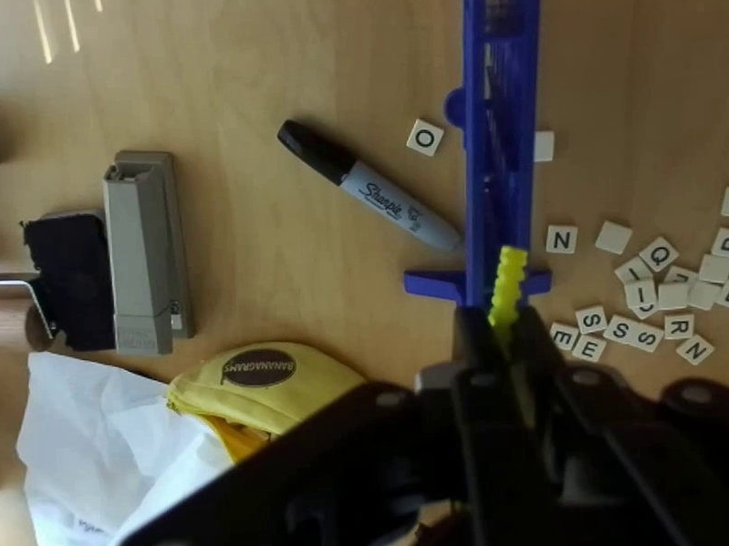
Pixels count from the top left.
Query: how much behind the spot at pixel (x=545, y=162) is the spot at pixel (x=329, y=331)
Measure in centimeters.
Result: 6.9 cm
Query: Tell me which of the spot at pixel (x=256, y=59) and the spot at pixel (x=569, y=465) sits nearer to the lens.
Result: The spot at pixel (x=569, y=465)
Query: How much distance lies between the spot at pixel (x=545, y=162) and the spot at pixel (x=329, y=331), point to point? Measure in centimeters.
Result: 19.1 cm
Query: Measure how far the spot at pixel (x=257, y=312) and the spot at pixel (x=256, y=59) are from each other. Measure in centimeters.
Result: 17.7 cm
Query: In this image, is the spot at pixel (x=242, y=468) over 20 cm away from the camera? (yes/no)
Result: No
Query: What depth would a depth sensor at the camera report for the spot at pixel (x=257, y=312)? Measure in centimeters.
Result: 48.7 cm
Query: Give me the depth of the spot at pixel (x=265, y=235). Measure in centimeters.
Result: 46.1 cm
